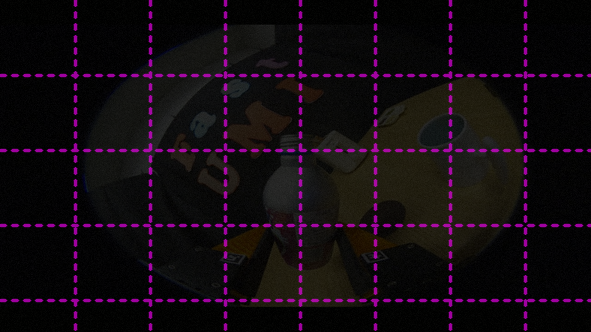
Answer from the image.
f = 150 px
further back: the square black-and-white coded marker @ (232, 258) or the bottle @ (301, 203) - the bottle
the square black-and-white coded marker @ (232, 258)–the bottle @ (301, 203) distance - 63 mm
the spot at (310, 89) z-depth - 802 mm
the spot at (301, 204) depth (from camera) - 102 mm
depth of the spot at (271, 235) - 131 mm
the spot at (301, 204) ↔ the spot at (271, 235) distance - 60 mm
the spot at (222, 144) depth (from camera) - 918 mm
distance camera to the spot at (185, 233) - 861 mm
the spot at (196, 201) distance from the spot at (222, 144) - 636 mm
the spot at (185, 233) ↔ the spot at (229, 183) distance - 647 mm
